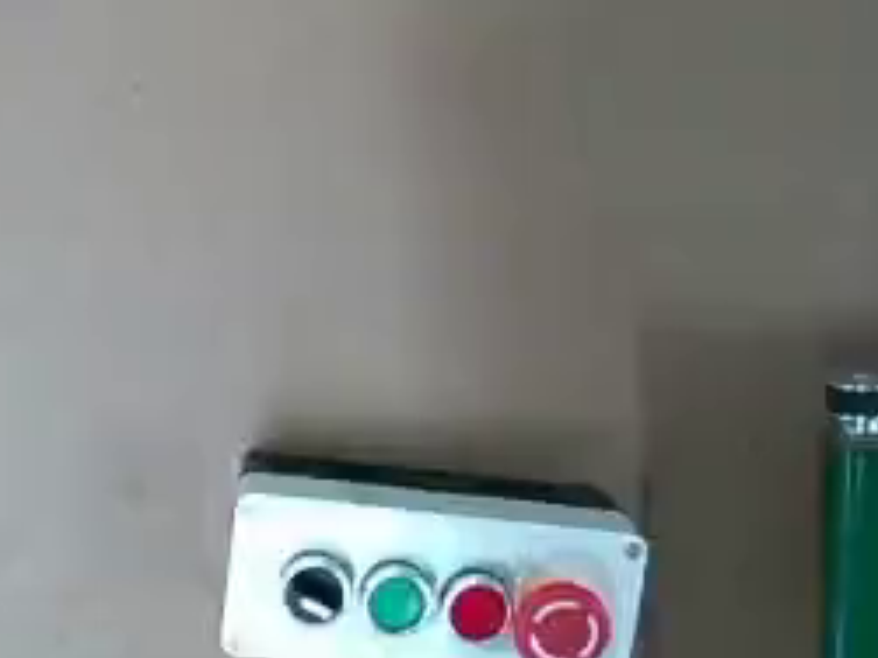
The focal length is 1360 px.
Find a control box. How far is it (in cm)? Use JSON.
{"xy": [369, 568], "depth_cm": 55.5}
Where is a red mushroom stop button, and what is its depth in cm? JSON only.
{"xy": [564, 628], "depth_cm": 54.1}
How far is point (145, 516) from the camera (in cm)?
62.2
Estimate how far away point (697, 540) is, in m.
0.625
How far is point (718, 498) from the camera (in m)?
0.622
